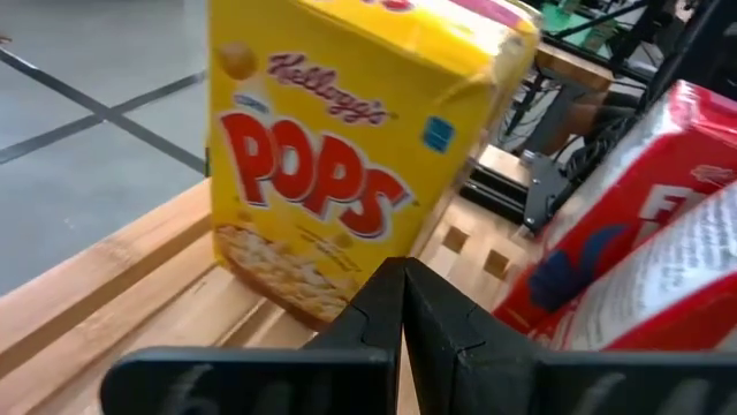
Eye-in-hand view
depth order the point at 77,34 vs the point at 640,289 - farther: The point at 77,34
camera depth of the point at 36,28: 2032 mm
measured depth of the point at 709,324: 77 mm
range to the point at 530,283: 147 mm
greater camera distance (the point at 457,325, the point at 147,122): The point at 147,122
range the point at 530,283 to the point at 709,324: 71 mm
